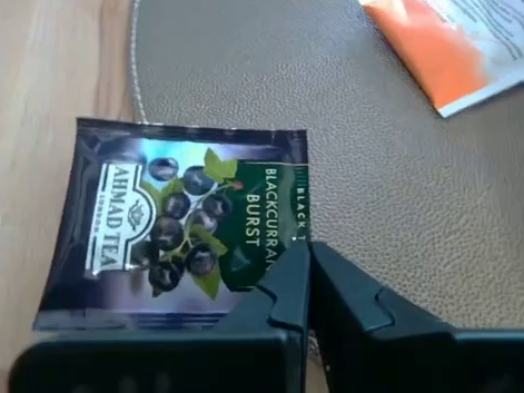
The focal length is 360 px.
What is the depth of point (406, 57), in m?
0.137
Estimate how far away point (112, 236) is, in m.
0.103
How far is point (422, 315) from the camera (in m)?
0.063
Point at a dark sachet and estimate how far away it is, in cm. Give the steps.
Location: (187, 209)
Endpoints: (61, 224), (308, 237)
Span in the image = √((308 − 61)² + (237 − 224)²) = 247 px
Physical span ≈ 7.2 cm
Distance from the camera = focal length × physical span / span in the image = 360 × 7.2 / 247 = 10.5 cm
